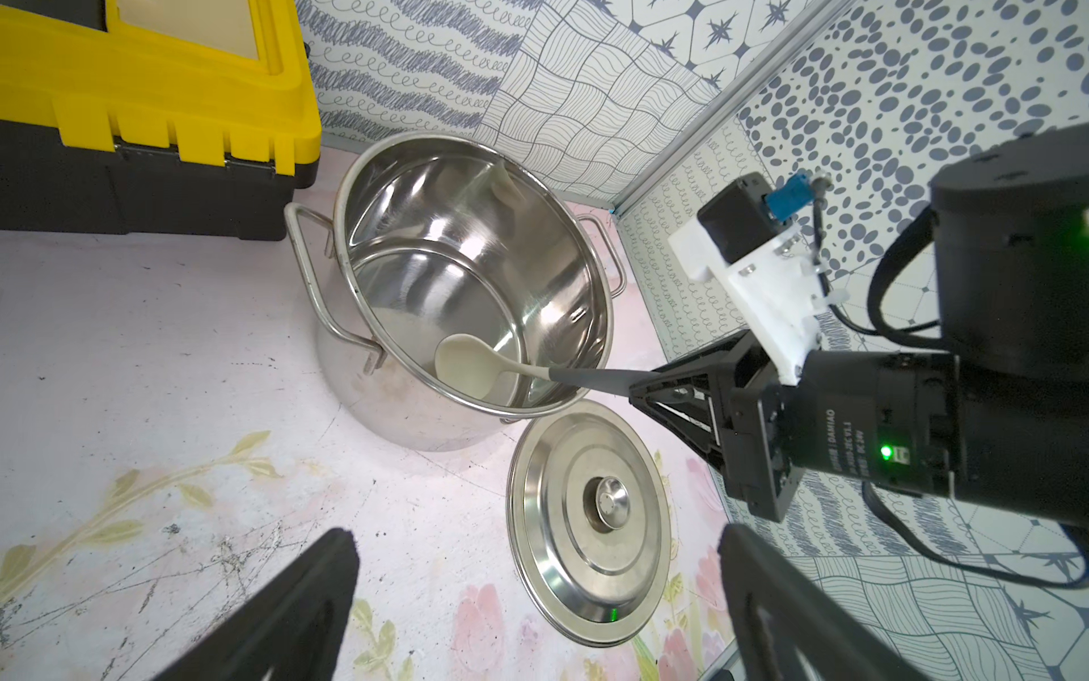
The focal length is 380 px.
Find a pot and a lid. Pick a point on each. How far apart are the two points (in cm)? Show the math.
Pot: pixel (459, 249), depth ≈ 50.5 cm
Lid: pixel (587, 512), depth ≈ 46.6 cm
Offset across the image ≈ 35.0 cm
Depth offset = 50.5 - 46.6 = 3.9 cm
Distance = sqrt(offset across the image^2 + depth offset^2) = sqrt(35.0^2 + 3.9^2) = 35.2 cm
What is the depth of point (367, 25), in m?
0.414
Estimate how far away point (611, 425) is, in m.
0.557
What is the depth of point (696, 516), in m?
0.593
